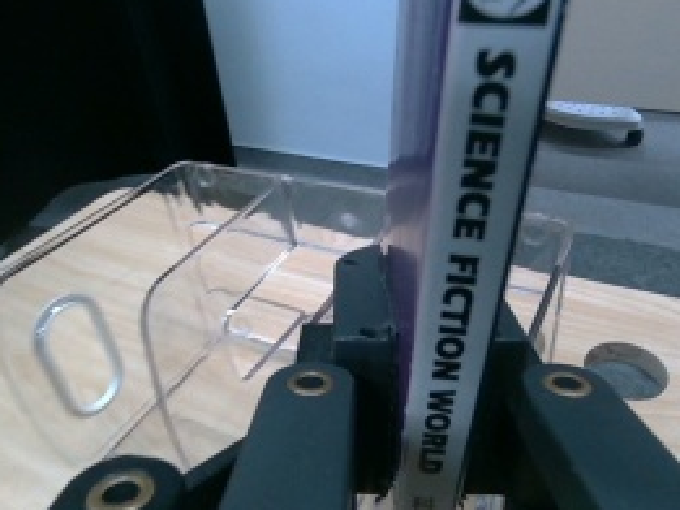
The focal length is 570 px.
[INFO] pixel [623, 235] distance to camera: 1.41 m
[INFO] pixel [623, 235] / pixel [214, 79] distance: 1.23 m
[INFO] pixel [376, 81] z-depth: 1.56 m
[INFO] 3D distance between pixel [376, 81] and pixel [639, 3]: 0.66 m
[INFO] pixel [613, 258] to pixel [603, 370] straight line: 1.10 m
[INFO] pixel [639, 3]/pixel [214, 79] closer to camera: pixel [639, 3]
